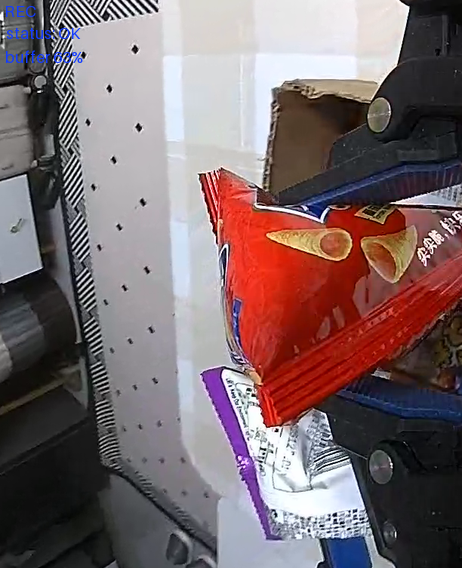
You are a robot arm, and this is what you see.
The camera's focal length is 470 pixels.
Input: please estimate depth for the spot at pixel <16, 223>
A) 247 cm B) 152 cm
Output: B) 152 cm
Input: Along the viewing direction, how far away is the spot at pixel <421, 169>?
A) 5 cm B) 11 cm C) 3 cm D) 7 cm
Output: D) 7 cm
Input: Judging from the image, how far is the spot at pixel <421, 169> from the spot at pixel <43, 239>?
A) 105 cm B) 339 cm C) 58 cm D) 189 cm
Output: D) 189 cm
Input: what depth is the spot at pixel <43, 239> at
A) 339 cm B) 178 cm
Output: B) 178 cm
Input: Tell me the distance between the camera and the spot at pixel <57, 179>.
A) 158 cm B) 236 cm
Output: A) 158 cm
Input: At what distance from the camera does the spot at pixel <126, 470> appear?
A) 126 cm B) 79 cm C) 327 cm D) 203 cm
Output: D) 203 cm
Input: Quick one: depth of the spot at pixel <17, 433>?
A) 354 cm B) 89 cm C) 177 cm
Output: C) 177 cm
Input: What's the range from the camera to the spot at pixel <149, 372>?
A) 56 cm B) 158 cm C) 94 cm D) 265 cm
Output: B) 158 cm
